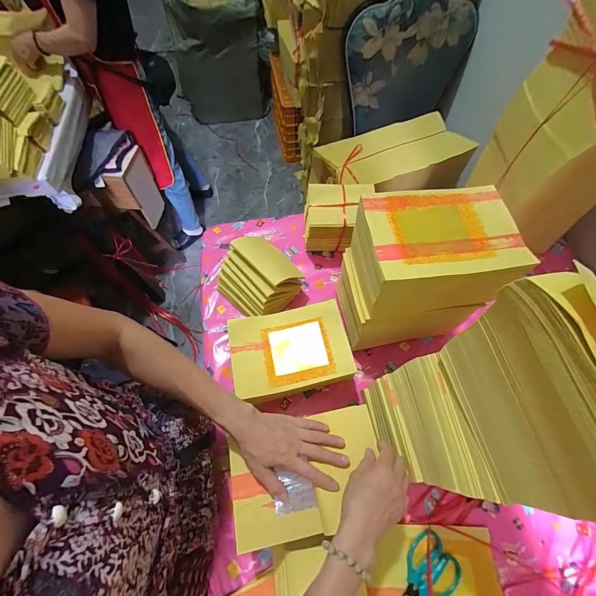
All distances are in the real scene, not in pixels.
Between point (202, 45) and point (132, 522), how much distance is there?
232.4cm

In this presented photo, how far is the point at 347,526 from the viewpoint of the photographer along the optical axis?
0.332 m

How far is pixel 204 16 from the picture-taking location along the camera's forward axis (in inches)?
60.92

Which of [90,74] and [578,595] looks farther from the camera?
[90,74]

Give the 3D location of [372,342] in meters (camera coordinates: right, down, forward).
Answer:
(0.163, 0.098, 0.619)

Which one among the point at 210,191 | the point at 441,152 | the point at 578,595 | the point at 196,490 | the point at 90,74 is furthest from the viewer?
the point at 210,191

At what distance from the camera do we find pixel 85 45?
0.919m

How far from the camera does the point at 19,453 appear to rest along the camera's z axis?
18.2 cm

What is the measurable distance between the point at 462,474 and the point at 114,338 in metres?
0.452

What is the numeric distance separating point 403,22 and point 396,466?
1.183 meters

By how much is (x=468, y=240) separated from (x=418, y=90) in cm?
96.5

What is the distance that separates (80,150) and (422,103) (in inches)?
53.86

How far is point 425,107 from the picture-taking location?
3.819ft

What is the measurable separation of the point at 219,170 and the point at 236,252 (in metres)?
1.439

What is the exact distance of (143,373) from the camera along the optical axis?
1.254ft

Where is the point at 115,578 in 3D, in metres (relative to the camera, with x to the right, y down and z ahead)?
(-0.131, 0.201, 0.203)

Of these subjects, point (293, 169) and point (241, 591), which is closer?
point (241, 591)

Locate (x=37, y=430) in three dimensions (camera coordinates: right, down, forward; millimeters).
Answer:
(-180, 91, 196)

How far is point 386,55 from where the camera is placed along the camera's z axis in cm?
91.3

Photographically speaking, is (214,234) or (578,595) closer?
(578,595)

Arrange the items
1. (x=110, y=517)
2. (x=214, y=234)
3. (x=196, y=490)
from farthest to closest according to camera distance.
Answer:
(x=214, y=234)
(x=196, y=490)
(x=110, y=517)

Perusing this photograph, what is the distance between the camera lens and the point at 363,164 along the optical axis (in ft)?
3.011

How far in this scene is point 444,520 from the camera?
1.677 feet
